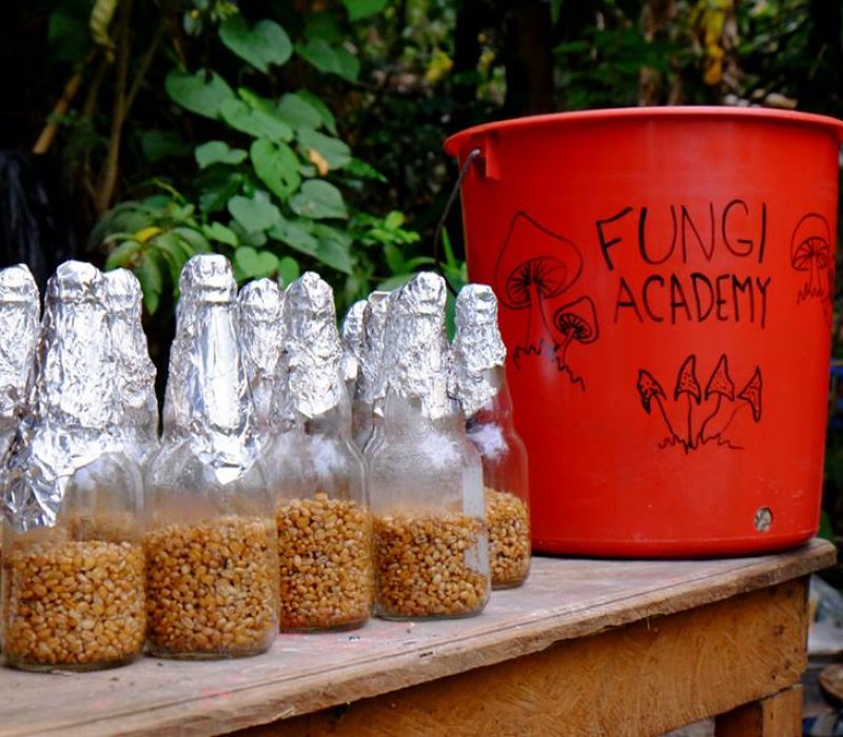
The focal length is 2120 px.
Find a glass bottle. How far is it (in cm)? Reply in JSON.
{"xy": [209, 487], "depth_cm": 115.7}
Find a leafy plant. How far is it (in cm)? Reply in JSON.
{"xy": [261, 174], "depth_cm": 214.7}
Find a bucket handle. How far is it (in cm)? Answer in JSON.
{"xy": [448, 212], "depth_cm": 160.9}
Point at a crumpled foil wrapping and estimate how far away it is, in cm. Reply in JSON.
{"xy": [210, 372], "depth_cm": 117.5}
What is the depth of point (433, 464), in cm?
125.2
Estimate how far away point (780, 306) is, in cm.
150.4
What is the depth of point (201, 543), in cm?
114.5
